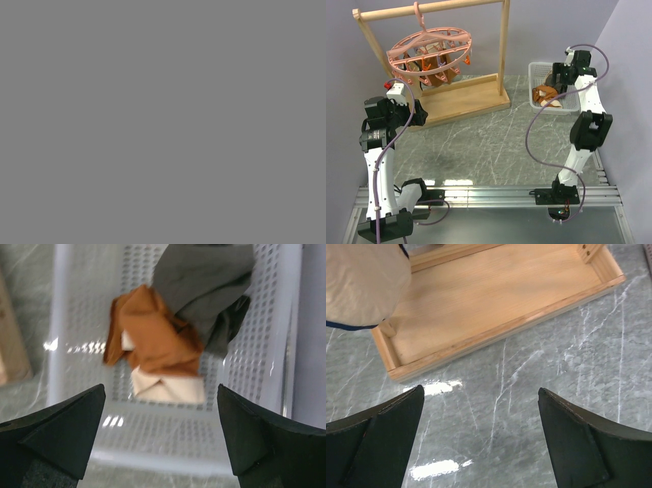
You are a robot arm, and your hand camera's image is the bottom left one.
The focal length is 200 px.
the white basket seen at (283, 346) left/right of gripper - Right
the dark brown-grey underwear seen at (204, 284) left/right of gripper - Right
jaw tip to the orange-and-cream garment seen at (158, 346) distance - 4.4 inches
